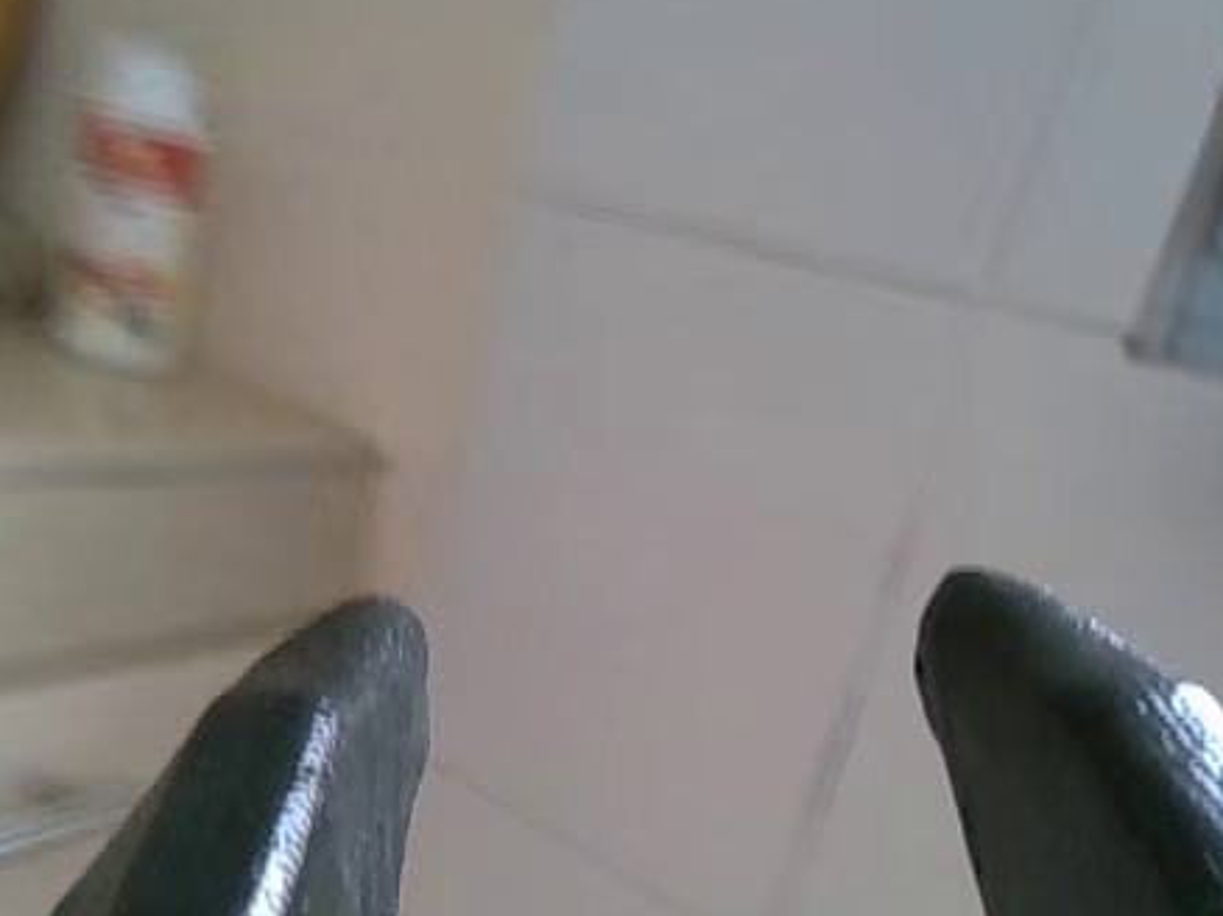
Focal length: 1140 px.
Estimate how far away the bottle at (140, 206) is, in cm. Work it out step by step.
True size ≈ 5.9 cm
Edges: (69, 200), (200, 212)
Size in pixels = √((200 - 69)² + (212 - 200)²) = 132 px
Distance = focal length · true size / size in pixels = 1140 · 5.9 / 132 = 51.0 cm
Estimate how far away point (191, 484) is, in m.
0.441
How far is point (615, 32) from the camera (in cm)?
46.9
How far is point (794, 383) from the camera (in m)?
0.434
